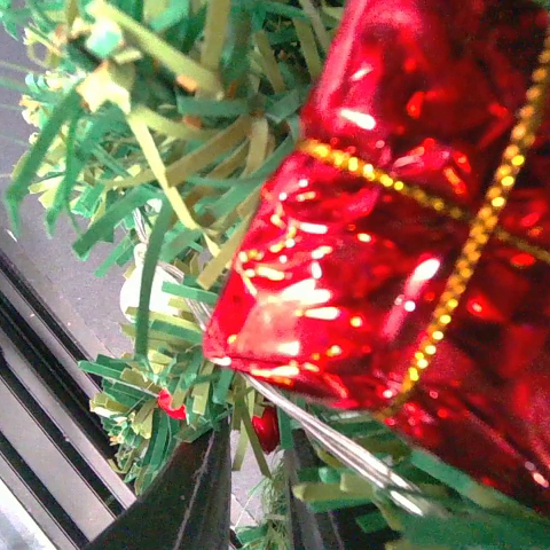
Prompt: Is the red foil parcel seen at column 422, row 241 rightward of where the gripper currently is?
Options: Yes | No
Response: Yes

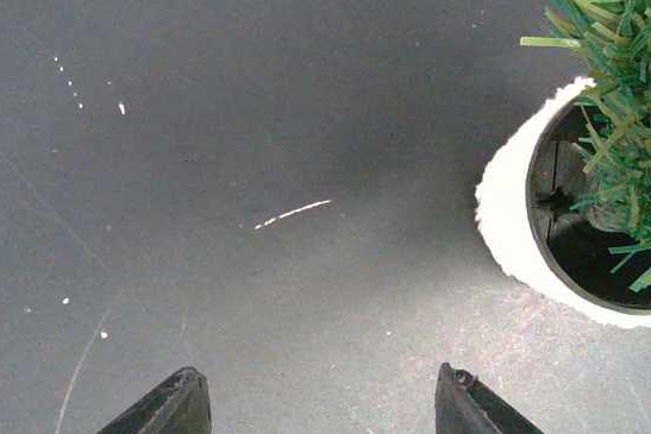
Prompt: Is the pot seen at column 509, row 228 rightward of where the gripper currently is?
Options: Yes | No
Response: Yes

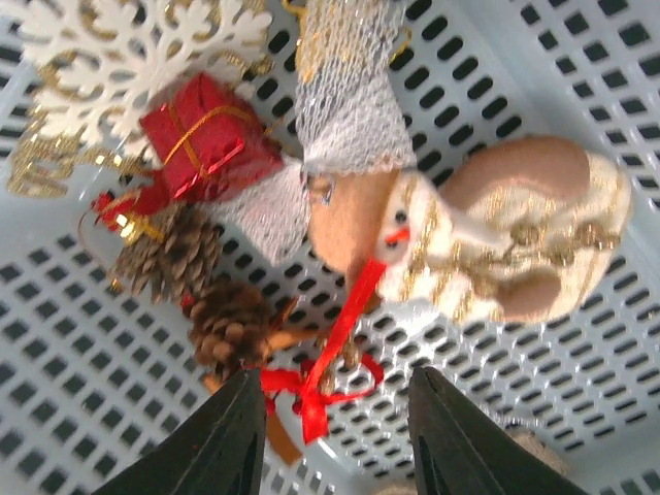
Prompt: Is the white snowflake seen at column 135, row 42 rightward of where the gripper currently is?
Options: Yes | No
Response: No

